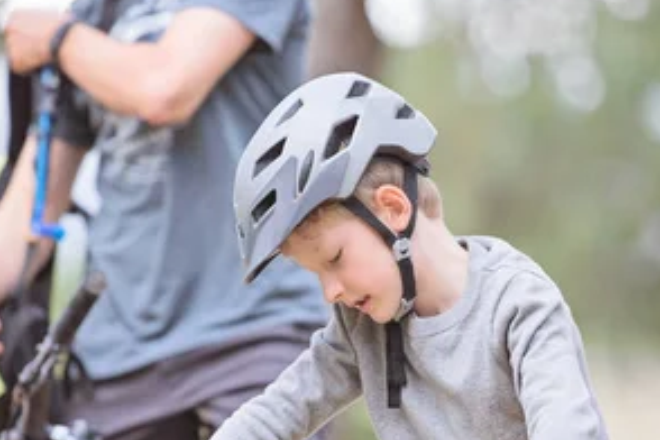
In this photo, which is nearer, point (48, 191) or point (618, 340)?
point (48, 191)

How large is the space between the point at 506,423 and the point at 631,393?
21.2 metres

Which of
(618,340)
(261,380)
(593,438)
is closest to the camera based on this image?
(593,438)

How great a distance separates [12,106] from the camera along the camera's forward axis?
7.08 m

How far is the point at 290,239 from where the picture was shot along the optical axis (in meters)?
5.00

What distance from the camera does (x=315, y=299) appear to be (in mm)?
6764

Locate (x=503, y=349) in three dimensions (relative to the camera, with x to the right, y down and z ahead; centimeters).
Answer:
(24, 18, 511)

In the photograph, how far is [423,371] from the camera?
525 cm

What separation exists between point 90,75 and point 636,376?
68.6ft

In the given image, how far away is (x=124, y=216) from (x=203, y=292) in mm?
273

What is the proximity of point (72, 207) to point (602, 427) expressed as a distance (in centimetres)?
255

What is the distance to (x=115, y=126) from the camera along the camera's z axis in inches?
274

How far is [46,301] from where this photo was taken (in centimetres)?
710

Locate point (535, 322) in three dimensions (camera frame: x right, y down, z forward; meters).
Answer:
(0.27, 0.14, 4.95)

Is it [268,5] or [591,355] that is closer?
[268,5]

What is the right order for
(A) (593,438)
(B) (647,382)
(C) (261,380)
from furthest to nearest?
(B) (647,382) > (C) (261,380) > (A) (593,438)

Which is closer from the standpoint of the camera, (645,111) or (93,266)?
(93,266)

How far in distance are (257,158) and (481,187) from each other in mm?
38509

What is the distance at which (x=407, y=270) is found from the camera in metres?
5.07

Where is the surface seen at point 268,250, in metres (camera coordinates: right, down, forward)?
(-0.08, 0.04, 4.92)

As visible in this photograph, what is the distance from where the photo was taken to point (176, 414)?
6758 millimetres

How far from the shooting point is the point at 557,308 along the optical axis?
501 cm

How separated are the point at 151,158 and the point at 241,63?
24cm
